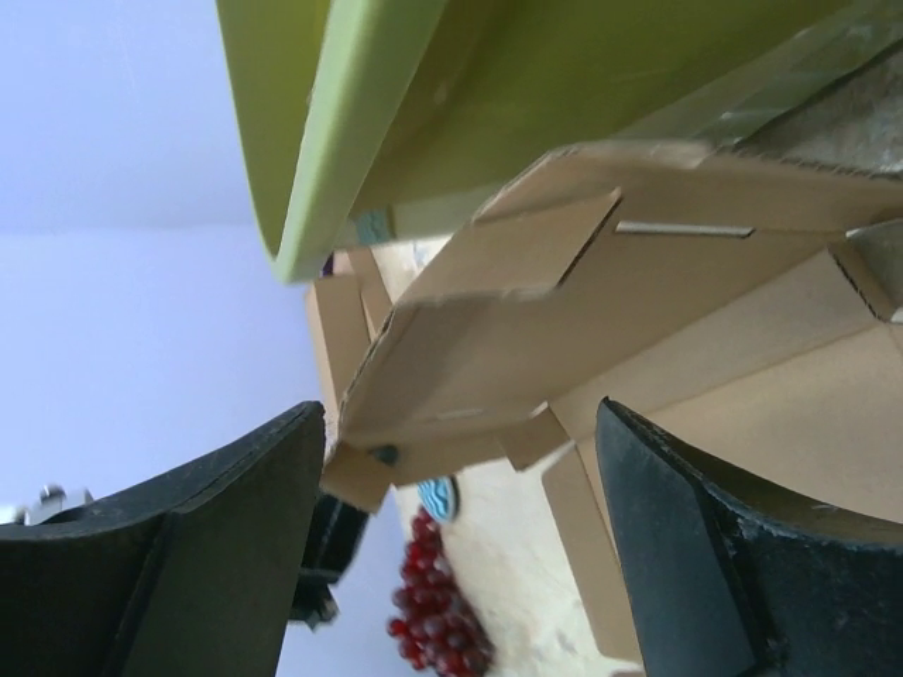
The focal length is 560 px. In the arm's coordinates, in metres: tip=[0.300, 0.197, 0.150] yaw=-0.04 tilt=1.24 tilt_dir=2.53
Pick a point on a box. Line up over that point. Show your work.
Box: pixel (685, 281)
Going straight down, the gripper lands at: (805, 349)
Error right in the image ≈ -0.013 m
Error up in the image ≈ 0.025 m
Image right, in the arm's axes = (cos(yaw), sin(yaw)) = (cos(-0.04), sin(-0.04)) = (0.999, -0.040)
Image up, in the arm's axes = (-sin(yaw), cos(yaw)) = (0.040, 0.999)
Move = error right × image right + error up × image up = -0.013 × (0.999, -0.040) + 0.025 × (0.040, 0.999) = (-0.012, 0.025) m
Goal = tip + move = (0.300, 0.197) + (-0.012, 0.025) = (0.288, 0.222) m
Distance to move = √((-0.012)² + 0.025²) = 0.028 m
Lined up to begin with (within 0.02 m)? 0.028 ≥ 0.02, so no
